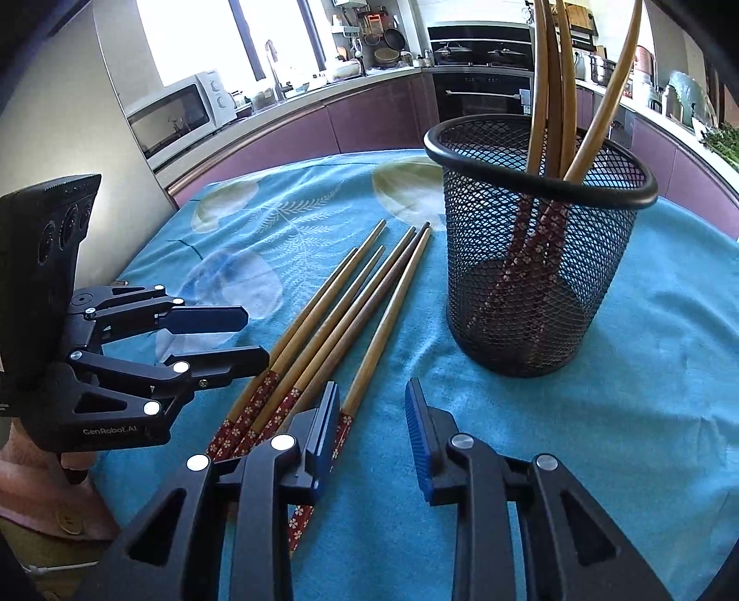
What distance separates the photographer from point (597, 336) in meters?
0.12

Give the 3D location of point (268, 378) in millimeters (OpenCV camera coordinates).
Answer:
(-56, 32, 146)

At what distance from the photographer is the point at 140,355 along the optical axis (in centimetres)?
19.2

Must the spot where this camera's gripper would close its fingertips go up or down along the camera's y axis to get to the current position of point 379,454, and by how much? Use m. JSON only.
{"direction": "down", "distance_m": 0.022}

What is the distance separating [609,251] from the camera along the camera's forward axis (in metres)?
0.07

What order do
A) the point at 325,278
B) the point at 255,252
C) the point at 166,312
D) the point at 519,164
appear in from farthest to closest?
1. the point at 255,252
2. the point at 325,278
3. the point at 166,312
4. the point at 519,164

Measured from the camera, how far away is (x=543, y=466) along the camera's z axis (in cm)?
6.1

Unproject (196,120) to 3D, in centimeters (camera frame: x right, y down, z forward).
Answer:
(-56.6, -64.2, 61.3)

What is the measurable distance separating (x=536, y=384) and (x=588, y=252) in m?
0.07

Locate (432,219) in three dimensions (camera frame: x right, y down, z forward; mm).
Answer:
(49, -81, 214)

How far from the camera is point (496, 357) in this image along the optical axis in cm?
12.2

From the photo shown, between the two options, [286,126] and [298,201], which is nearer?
[298,201]

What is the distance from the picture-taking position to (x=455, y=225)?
98 millimetres

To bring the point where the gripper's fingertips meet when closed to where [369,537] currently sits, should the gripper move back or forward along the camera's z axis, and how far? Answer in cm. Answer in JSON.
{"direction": "back", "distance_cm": 3.8}

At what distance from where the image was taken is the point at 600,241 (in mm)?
64

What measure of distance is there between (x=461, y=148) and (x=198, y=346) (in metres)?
0.21

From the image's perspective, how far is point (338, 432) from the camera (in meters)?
0.12

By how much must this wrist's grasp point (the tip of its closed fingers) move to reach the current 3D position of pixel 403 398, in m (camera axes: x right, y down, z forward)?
(0.014, 0.001, 0.001)

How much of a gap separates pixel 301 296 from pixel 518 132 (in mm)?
166

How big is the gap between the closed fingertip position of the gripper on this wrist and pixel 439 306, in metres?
0.07

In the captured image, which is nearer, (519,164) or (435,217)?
(519,164)

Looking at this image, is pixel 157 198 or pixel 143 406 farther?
pixel 157 198

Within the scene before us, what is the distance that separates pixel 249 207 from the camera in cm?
31.3

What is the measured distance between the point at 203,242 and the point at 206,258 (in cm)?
4.1

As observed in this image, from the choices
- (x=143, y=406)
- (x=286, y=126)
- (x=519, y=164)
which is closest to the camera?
(x=143, y=406)

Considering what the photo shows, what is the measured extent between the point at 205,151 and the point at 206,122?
279mm

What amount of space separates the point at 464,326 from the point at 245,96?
5.316ft
